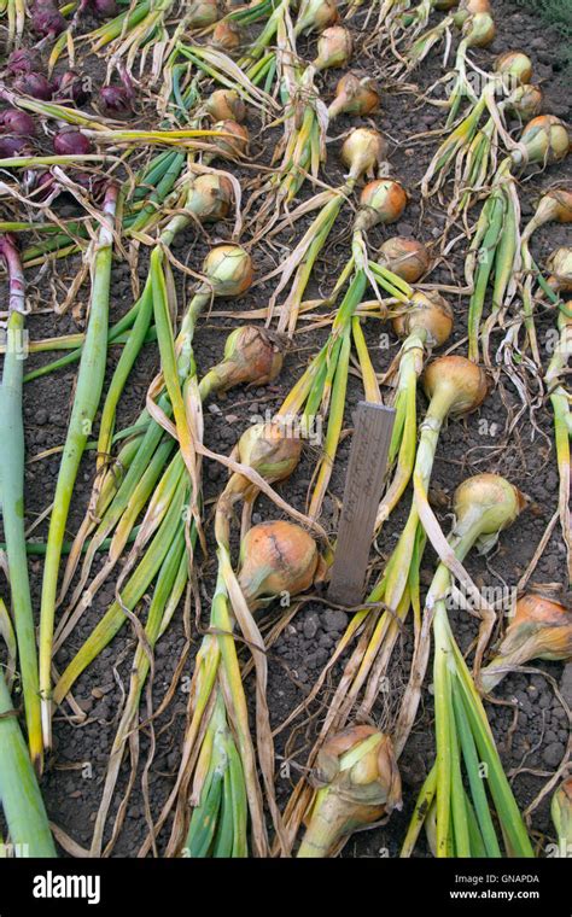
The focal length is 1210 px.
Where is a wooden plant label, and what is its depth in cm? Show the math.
Pixel: (360, 501)
Endpoints: (343, 602), (377, 404)
Apparent size = √((377 − 343)² + (602 − 404)²) = 201 px
Actual size ≈ 18.0 cm
Depth = focal length × actual size / apparent size = 1210 × 18.0 / 201 = 108.4 cm
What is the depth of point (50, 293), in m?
1.45
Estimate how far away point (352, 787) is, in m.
1.03
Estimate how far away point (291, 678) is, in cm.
114.8
